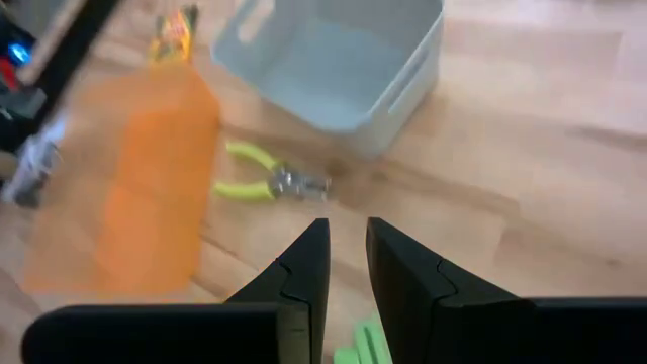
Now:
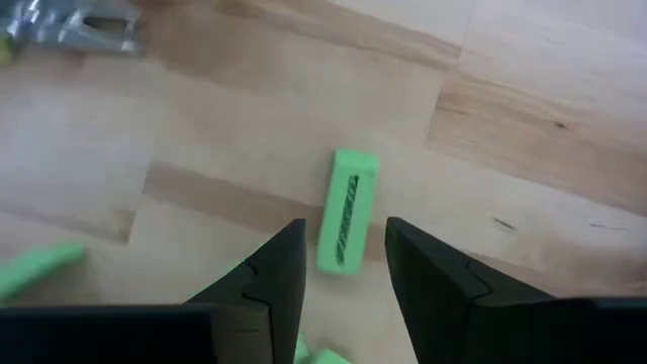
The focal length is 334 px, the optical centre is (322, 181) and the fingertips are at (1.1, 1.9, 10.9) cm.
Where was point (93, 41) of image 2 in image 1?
[309, 194]
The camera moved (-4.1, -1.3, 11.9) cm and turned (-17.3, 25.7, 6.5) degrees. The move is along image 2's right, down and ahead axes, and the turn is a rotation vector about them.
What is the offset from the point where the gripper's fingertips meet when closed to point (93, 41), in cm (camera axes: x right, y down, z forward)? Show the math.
In image 1: (309, 194)
Lens distortion: too large to triangulate
Estimated depth ≈ 15.6 cm
Right of the camera ≈ -10.9 cm
Down from the camera ≈ -6.6 cm
From the fingertips = (right, down, depth) − fingertips = (-10.9, -6.6, 15.6) − (1.1, 1.9, 10.9) = (-12.0, -8.5, 4.7) cm
Would the fingertips close on that exact spot? no
